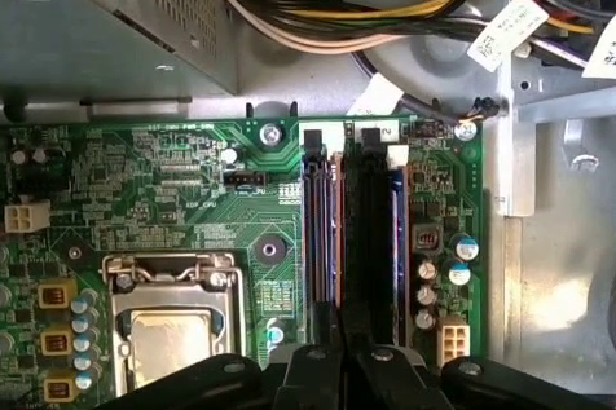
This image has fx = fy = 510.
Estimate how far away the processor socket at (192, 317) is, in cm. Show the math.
Real size ≈ 5.0 cm
Edge pixels: (113, 326), (244, 312)
Size in the image = √((244 − 113)² + (326 − 312)²) = 132 px
Depth = focal length × real size ÷ size in the image = 510 × 5.0 ÷ 132 = 19.3 cm
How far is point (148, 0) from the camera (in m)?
0.09
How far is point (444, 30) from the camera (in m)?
0.19
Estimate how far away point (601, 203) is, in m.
0.21
